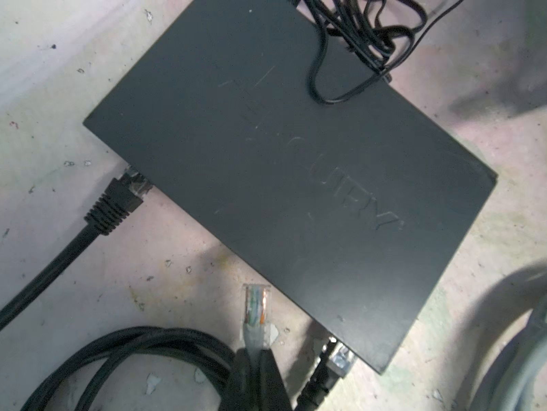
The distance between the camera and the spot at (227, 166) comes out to 0.102 m.
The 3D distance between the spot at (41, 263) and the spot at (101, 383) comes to 0.061 m.
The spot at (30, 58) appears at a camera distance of 0.117 m.
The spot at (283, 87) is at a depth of 0.113 m.
